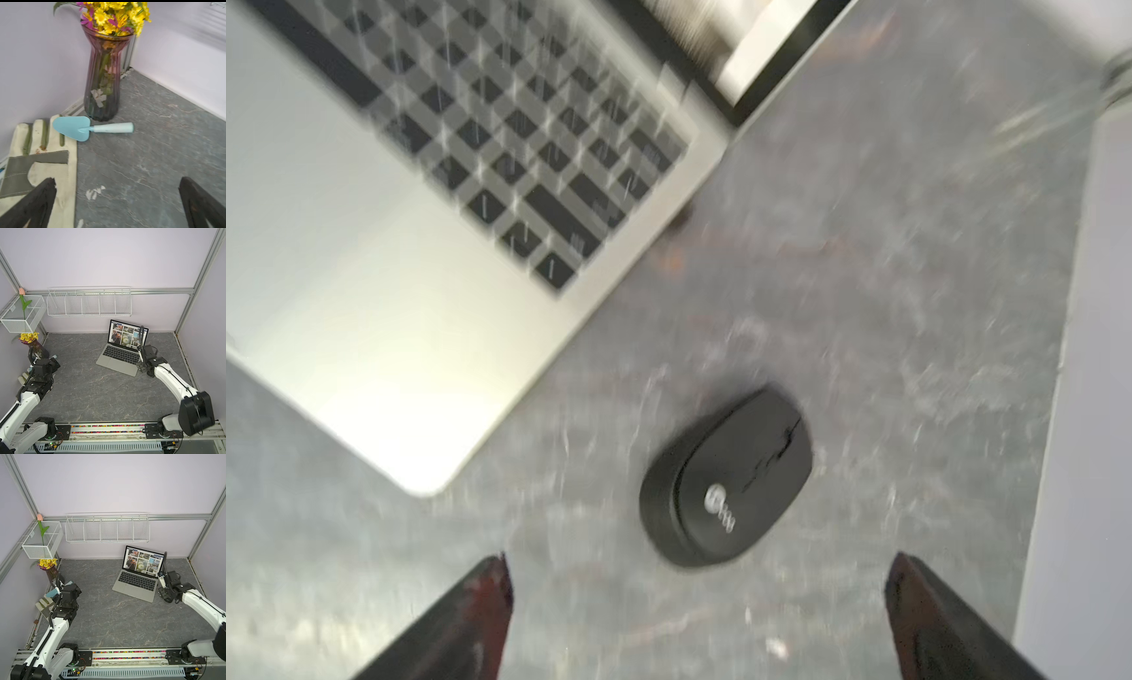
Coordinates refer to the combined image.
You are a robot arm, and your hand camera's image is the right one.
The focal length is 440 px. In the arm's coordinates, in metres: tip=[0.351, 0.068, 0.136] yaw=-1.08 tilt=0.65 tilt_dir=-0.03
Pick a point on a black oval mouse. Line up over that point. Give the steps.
Black oval mouse: pixel (727, 477)
Where the gripper would land: (604, 469)
Offset right in the picture ≈ 0.054 m
Offset up in the picture ≈ -0.001 m
Picture right, in the arm's axes = (cos(yaw), sin(yaw)) = (cos(-1.08), sin(-1.08)) = (0.471, -0.882)
Picture up, in the arm's axes = (-sin(yaw), cos(yaw)) = (0.882, 0.471)
Move = offset right × picture right + offset up × picture up = 0.054 × (0.471, -0.882) + (-0.001) × (0.882, 0.471) = (0.025, -0.048) m
Goal = tip + move = (0.351, 0.068) + (0.025, -0.048) = (0.376, 0.020) m
Distance to move = √(0.025² + (-0.048)²) = 0.054 m
Already lined up (within 0.02 m)? 0.054 ≥ 0.02, so no
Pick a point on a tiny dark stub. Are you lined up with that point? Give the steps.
Tiny dark stub: pixel (679, 218)
Where the gripper would land: (604, 469)
Offset right in the picture ≈ 0.035 m
Offset up in the picture ≈ 0.121 m
Picture right, in the arm's axes = (cos(yaw), sin(yaw)) = (cos(-1.08), sin(-1.08)) = (0.471, -0.882)
Picture up, in the arm's axes = (-sin(yaw), cos(yaw)) = (0.882, 0.471)
Move = offset right × picture right + offset up × picture up = 0.035 × (0.471, -0.882) + 0.121 × (0.882, 0.471) = (0.123, 0.026) m
Goal = tip + move = (0.351, 0.068) + (0.123, 0.026) = (0.474, 0.094) m
Distance to move = √(0.123² + 0.026²) = 0.126 m
Lined up (within 0.02 m)? 0.126 ≥ 0.02, so no
